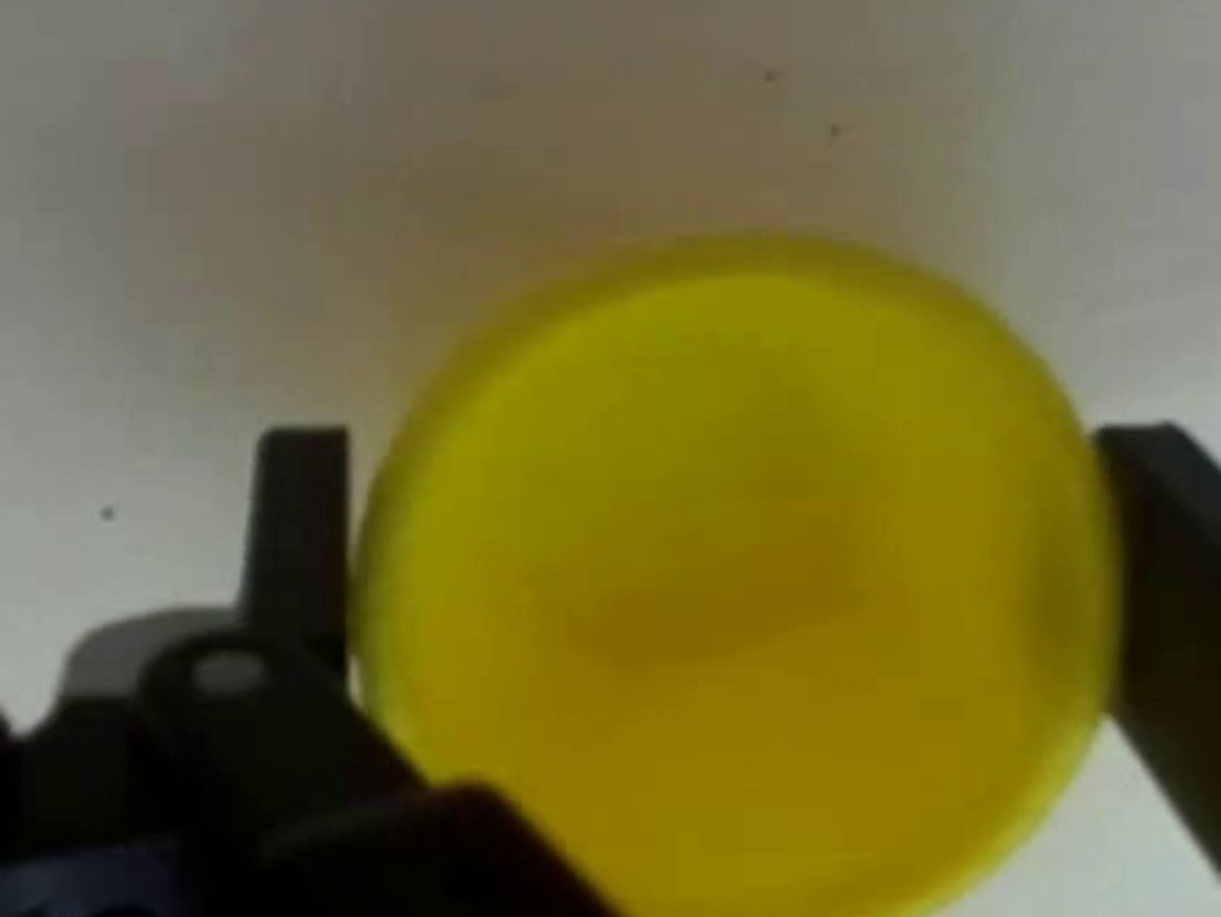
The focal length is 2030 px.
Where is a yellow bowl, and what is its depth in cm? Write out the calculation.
Position in the image: (733, 542)
Edges: (462, 356), (1054, 800)
Apparent span = √((1054 - 462)² + (800 - 356)²) = 740 px
True span ≈ 5.7 cm
Depth = focal length · true span / apparent span = 2030 · 5.7 / 740 = 15.6 cm
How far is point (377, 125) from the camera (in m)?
0.18
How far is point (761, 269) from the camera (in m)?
0.16
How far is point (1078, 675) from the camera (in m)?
0.16
